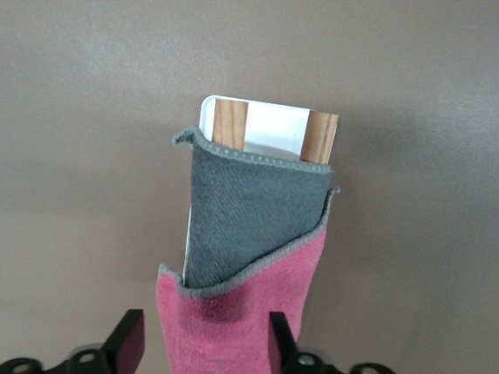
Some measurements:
[request] How far should I advance the hand so its fingertips are level with the white tray at pixel (272, 129)?
Options: 10.0 centimeters | 18.9 centimeters
[reply] 10.0 centimeters
[request] What's the left/right, up/down, in/out move that gets the jaws onto the cloth at pixel (241, 287)?
Options: right by 1.8 centimeters; down by 2.4 centimeters; forward by 0.7 centimeters | right by 1.8 centimeters; up by 2.4 centimeters; forward by 0.7 centimeters
[reply] right by 1.8 centimeters; up by 2.4 centimeters; forward by 0.7 centimeters
[request] Determine if the white tray at pixel (272, 129) is positioned left of the end effector.
Options: No | Yes
[reply] No
[request] Homework: in the wrist camera image, how far above or below the gripper axis is the white tray at pixel (272, 129)?
Options: down by 11.6 centimeters | up by 11.6 centimeters
[reply] up by 11.6 centimeters
